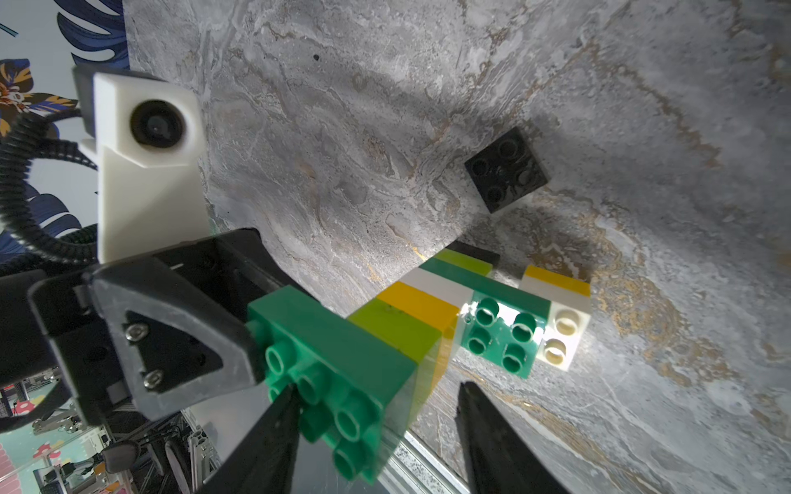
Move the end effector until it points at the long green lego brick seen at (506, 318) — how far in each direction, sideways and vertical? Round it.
2 inches to the right and 0 inches up
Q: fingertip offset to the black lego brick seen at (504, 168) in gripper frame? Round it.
2 inches to the right, 2 inches up and 3 inches forward
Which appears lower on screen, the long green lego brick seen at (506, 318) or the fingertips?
The fingertips
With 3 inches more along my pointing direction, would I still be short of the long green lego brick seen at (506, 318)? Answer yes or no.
No
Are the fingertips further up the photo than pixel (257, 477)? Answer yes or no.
Yes
